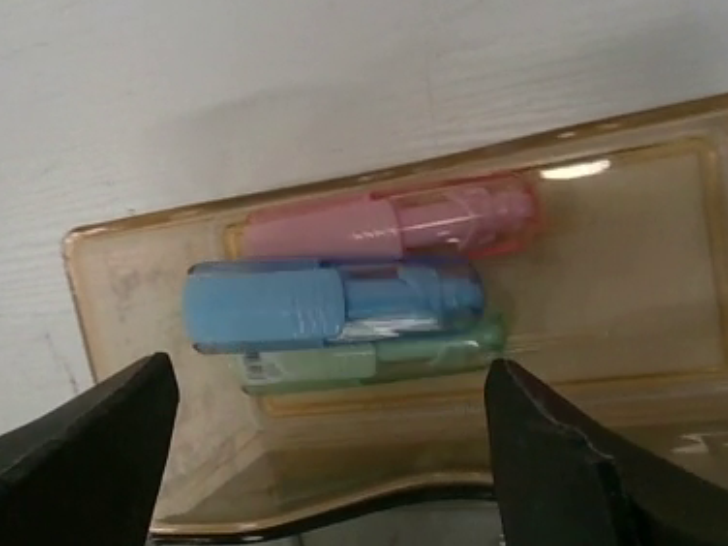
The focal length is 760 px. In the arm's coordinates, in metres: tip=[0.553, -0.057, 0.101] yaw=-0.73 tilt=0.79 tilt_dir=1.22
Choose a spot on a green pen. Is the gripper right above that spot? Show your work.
Green pen: pixel (392, 361)
Where the gripper would land: (415, 317)
Gap right in the image ~ -0.009 m
Gap up in the image ~ -0.015 m
Image right, in the arm's axes = (cos(yaw), sin(yaw)) = (cos(-0.73), sin(-0.73)) = (0.745, -0.667)
Image up, in the arm's axes = (-sin(yaw), cos(yaw)) = (0.667, 0.745)
Move = gap right * image right + gap up * image up = -0.009 * (0.745, -0.667) + (-0.015) * (0.667, 0.745) = (-0.017, -0.005) m
Target = tip + move = (0.553, -0.057) + (-0.017, -0.005) = (0.536, -0.062) m
Distance to move = sqrt((-0.017)**2 + (-0.005)**2) = 0.018 m
Lined up (within 0.02 m)? 0.018 < 0.02, so yes
